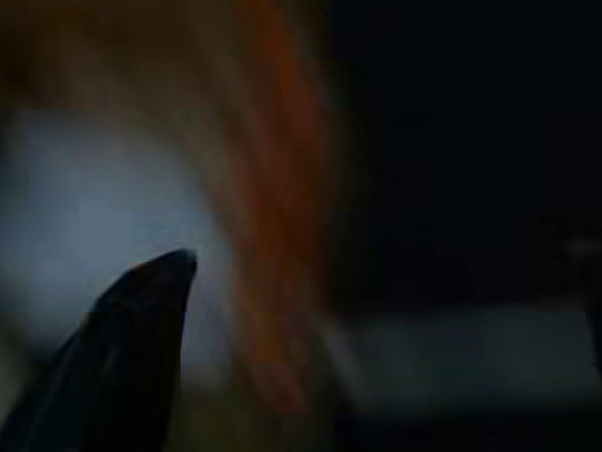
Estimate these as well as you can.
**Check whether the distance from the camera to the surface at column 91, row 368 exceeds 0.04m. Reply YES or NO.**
YES.

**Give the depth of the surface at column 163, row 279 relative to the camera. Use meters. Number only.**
0.099

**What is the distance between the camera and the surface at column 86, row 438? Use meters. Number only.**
0.071

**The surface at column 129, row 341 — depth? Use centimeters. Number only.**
8.1

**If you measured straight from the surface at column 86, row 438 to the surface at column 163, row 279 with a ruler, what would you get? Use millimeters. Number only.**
31

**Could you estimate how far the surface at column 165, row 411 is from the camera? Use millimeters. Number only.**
97

